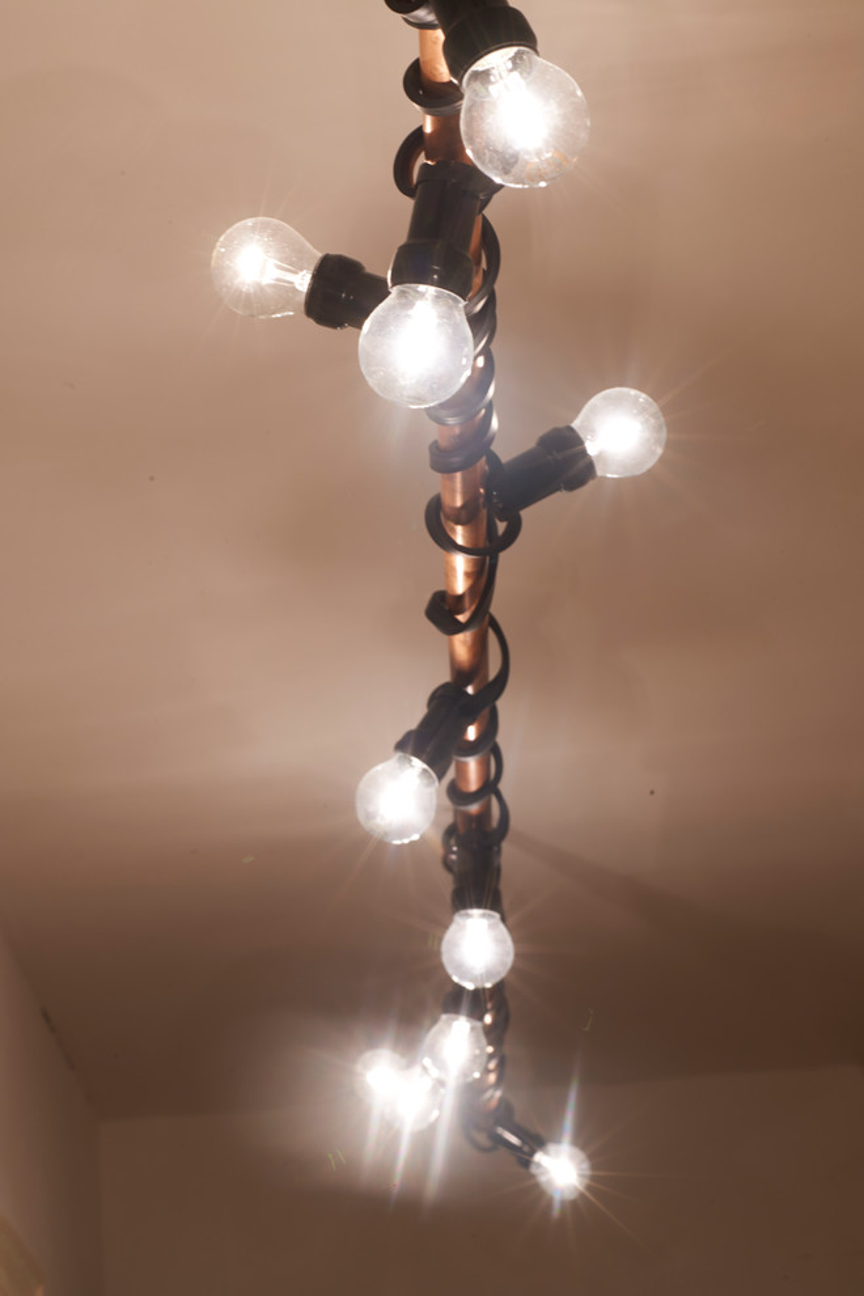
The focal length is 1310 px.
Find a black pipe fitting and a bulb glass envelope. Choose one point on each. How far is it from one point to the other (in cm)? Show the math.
Black pipe fitting: at (443, 228), depth ≈ 54.8 cm
Bulb glass envelope: at (522, 118), depth ≈ 48.0 cm
Difference in the image plane ≈ 3.4 cm
Depth difference = 54.8 − 48.0 = 6.8 cm
Straight-line distance = √(difference in the image plane² + depth difference²) = √(3.4² + 6.8²) = 7.6 cm
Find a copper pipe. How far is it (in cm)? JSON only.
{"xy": [471, 479], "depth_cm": 67.3}
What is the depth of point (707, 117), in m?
0.73
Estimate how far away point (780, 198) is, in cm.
76.4
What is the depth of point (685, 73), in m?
0.71
